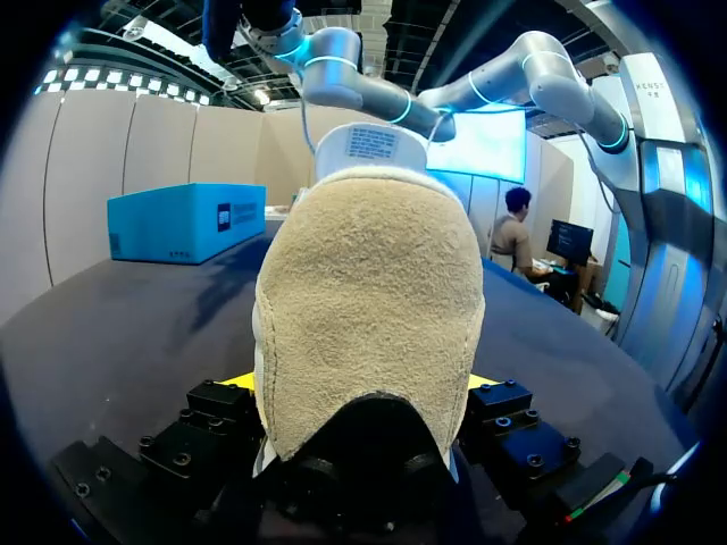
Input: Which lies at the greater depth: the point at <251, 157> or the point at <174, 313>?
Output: point at <251, 157>
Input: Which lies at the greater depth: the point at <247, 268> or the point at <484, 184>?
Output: point at <484, 184>
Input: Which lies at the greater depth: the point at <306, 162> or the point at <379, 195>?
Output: point at <306, 162>
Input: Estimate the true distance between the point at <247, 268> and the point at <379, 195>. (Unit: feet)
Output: 1.1
